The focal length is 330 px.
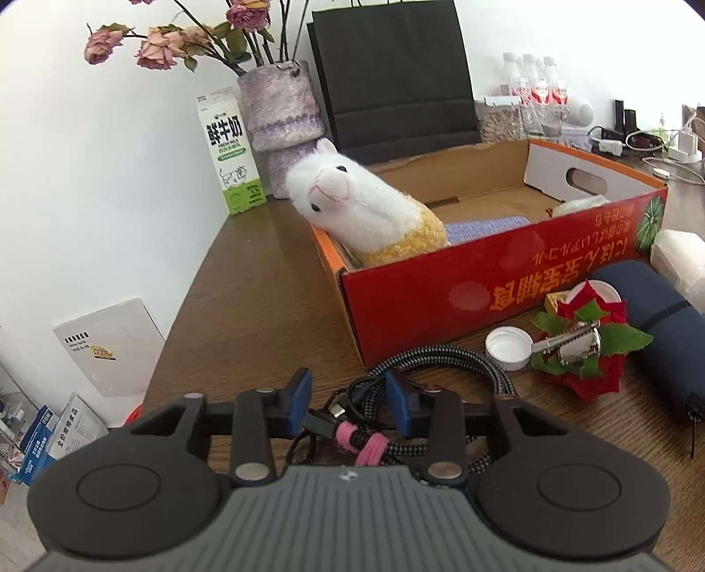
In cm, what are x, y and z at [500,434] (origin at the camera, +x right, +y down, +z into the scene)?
(4.0, 3.7, 7.6)

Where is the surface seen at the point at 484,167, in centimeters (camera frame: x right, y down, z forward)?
(17.7, -16.7, 38.4)

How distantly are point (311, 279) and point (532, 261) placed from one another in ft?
0.645

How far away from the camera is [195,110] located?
532 millimetres

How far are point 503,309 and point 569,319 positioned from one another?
5.4 cm

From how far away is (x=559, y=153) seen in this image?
0.330 m

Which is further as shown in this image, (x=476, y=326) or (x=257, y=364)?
(x=257, y=364)

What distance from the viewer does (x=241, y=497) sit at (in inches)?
1.92

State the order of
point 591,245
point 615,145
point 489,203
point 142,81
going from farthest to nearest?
point 615,145, point 142,81, point 489,203, point 591,245

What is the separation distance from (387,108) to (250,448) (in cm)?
55.8

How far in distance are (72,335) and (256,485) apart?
1.116 meters

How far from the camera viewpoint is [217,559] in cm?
3.4

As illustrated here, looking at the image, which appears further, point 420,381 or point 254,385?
point 254,385

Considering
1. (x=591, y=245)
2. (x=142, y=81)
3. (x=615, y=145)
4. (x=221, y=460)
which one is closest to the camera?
(x=221, y=460)

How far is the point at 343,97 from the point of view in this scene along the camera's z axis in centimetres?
47.5

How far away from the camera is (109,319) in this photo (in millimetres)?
750

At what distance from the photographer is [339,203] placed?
18.1 centimetres

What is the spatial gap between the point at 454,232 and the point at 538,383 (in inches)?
7.54

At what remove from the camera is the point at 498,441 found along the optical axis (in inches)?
3.01

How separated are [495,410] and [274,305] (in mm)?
231

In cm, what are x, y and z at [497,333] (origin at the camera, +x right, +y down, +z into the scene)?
(9.2, 2.4, 19.0)

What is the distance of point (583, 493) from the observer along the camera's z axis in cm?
4.2

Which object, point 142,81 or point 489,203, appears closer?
point 489,203
